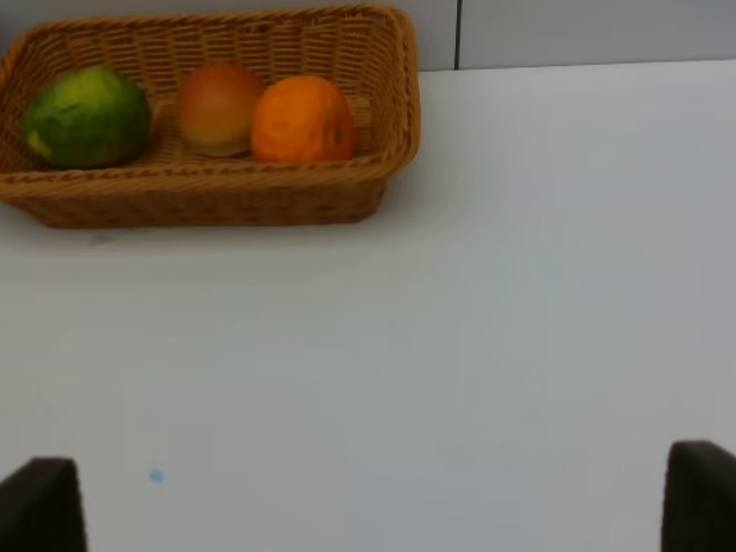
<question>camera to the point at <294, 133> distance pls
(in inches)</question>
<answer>I'd say 21.3in.</answer>
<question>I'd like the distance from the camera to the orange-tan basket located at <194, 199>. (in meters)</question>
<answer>Around 0.539m.</answer>
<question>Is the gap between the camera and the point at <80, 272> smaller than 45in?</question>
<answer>Yes</answer>
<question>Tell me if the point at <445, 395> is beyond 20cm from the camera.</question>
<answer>Yes</answer>
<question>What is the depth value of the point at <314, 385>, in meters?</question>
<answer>Somewhere near 0.476m.</answer>
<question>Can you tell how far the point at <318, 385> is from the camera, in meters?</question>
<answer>Roughly 0.476m.</answer>
